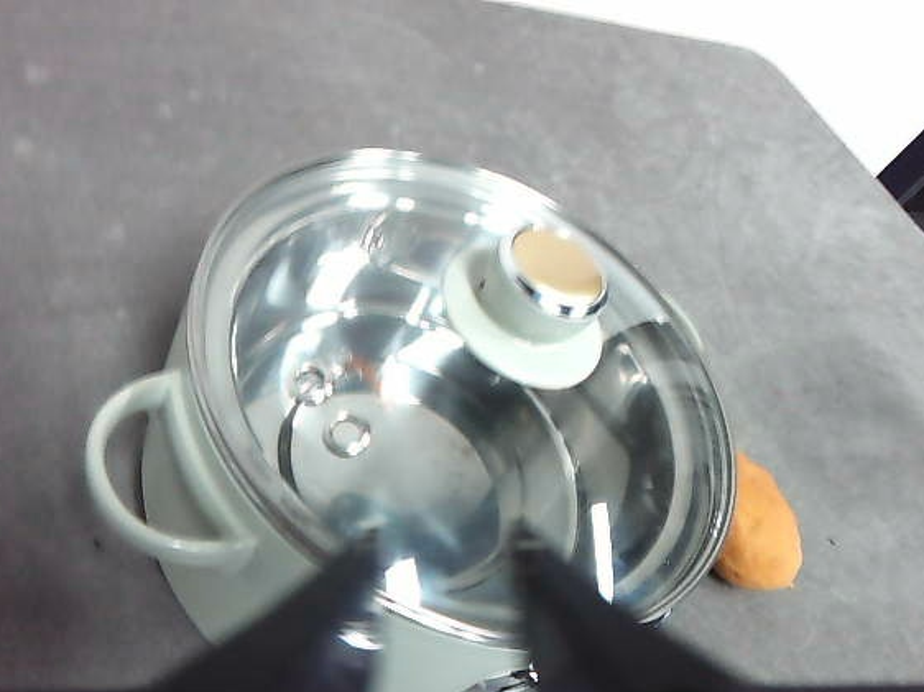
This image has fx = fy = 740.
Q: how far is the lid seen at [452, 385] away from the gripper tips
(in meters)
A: 0.318 meters from the fingertips.
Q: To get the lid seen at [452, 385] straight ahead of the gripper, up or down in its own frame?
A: Go down.
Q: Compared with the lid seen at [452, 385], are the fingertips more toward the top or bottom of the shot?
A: The fingertips are nearer the bottom of the shot than the lid seen at [452, 385].
